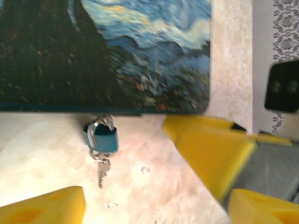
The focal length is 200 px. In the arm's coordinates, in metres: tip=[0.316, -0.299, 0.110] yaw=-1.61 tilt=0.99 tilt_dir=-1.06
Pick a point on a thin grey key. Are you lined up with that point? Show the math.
Thin grey key: pixel (101, 175)
Where the gripper would land if lowered straight down: (59, 168)
Gap right in the image ≈ 0.039 m
Gap up in the image ≈ -0.012 m
Image right, in the arm's axes = (cos(yaw), sin(yaw)) = (cos(-1.61), sin(-1.61)) = (-0.039, -0.999)
Image up, in the arm's axes = (-sin(yaw), cos(yaw)) = (0.999, -0.039)
Move = gap right · image right + gap up · image up = 0.039 · (-0.039, -0.999) + (-0.012) · (0.999, -0.039) = (-0.014, -0.038) m
Goal = tip + move = (0.316, -0.299) + (-0.014, -0.038) = (0.302, -0.337) m
Length of the move = √((-0.014)² + (-0.038)²) = 0.040 m
Lined up (within 0.02 m)? 0.040 ≥ 0.02, so no
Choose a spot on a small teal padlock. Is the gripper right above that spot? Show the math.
Small teal padlock: pixel (103, 136)
Where the gripper would land if lowered straight down: (59, 168)
Gap right in the image ≈ 0.024 m
Gap up in the image ≈ 0.025 m
Image right, in the arm's axes = (cos(yaw), sin(yaw)) = (cos(-1.61), sin(-1.61)) = (-0.039, -0.999)
Image up, in the arm's axes = (-sin(yaw), cos(yaw)) = (0.999, -0.039)
Move = gap right · image right + gap up · image up = 0.024 · (-0.039, -0.999) + 0.025 · (0.999, -0.039) = (0.024, -0.025) m
Goal = tip + move = (0.316, -0.299) + (0.024, -0.025) = (0.340, -0.324) m
Length of the move = √(0.024² + (-0.025)²) = 0.035 m
Lined up (within 0.02 m)? 0.035 ≥ 0.02, so no
